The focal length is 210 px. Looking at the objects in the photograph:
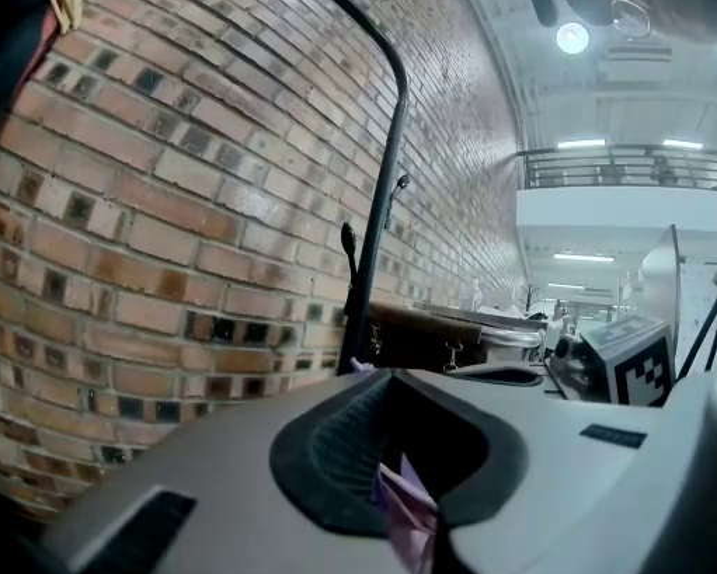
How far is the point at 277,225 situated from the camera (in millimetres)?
428

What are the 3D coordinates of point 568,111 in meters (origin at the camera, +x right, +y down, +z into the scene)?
(4.443, -3.785, 2.278)

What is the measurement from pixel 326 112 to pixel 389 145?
0.941 ft

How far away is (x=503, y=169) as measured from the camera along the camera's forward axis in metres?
1.844

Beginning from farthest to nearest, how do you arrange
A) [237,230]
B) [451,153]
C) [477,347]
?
[451,153] > [237,230] > [477,347]

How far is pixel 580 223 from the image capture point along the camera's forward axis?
80.98 inches

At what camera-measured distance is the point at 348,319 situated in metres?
0.290

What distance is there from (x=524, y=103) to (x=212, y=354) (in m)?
6.059

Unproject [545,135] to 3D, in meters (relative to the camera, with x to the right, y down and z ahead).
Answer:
(4.307, -3.561, 3.063)

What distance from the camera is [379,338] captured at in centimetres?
49.1

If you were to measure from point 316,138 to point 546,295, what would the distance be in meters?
6.212

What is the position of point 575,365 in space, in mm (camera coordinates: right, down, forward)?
(169, 70, 114)

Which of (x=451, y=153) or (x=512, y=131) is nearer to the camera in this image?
(x=451, y=153)

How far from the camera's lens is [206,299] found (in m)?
0.361

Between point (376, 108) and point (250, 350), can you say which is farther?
point (376, 108)

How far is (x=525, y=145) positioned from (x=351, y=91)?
455.6 centimetres

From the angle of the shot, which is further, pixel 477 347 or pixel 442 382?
pixel 477 347

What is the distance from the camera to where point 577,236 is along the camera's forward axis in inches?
93.59

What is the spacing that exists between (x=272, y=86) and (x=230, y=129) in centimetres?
14.9

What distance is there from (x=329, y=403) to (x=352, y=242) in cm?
21.5

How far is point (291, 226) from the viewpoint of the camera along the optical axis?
17.66 inches

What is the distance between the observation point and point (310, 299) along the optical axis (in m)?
0.508

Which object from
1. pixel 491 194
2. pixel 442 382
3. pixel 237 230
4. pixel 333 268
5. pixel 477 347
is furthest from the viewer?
pixel 491 194
